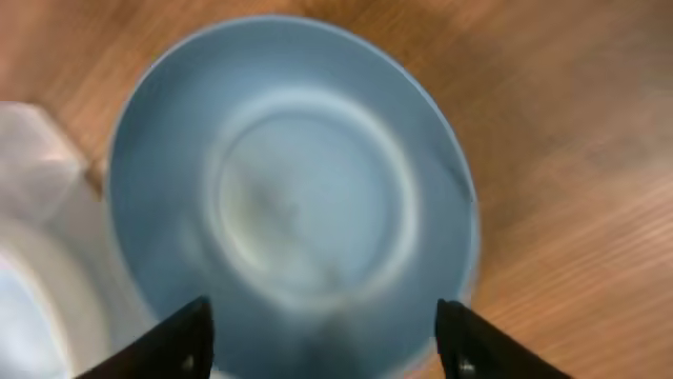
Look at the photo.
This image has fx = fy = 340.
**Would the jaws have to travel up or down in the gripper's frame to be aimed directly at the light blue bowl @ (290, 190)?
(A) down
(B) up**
(A)

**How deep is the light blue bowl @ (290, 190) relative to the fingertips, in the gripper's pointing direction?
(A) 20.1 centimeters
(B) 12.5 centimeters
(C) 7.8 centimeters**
(B)

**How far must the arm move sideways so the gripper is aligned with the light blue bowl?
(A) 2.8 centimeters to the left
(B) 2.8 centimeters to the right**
(A)

